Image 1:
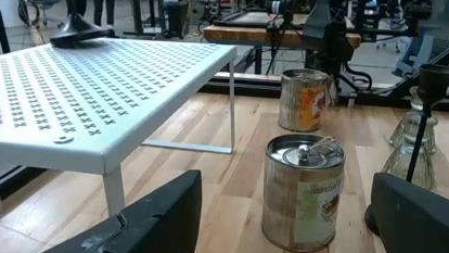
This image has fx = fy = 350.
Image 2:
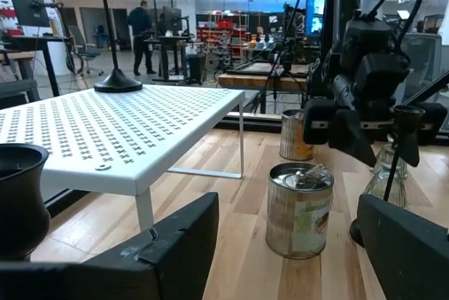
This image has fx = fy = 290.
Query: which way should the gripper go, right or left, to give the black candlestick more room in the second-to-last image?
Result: left
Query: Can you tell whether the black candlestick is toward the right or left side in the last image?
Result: left
